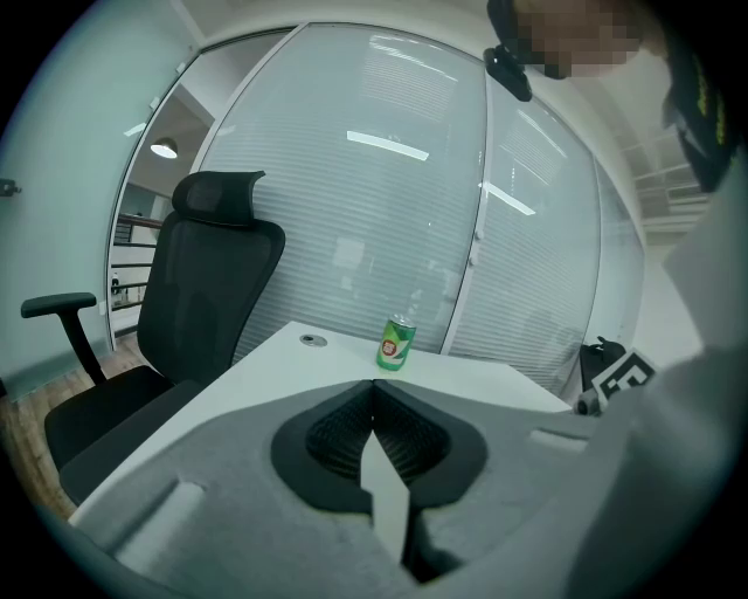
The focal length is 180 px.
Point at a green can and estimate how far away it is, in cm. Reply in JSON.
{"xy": [399, 336], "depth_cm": 34.9}
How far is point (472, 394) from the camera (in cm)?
33.0
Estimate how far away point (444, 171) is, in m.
0.523
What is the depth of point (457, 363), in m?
0.492
